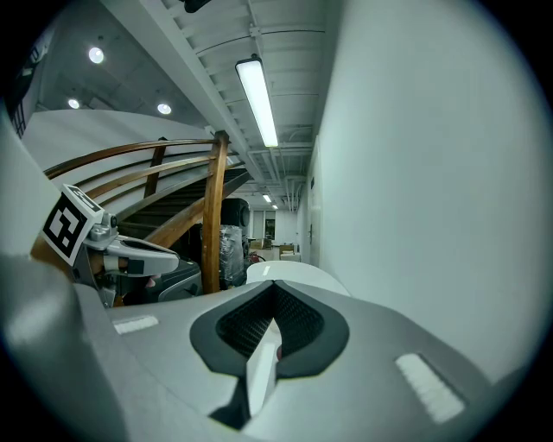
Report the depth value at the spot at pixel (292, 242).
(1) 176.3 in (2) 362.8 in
1
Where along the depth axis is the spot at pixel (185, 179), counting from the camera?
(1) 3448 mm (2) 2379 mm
2
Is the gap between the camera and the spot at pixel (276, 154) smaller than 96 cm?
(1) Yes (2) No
2
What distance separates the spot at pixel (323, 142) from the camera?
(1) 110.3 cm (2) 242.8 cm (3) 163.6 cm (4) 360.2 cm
1
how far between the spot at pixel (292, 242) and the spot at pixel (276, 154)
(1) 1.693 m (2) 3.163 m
2
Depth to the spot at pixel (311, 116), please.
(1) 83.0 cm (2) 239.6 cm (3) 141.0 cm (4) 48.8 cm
3
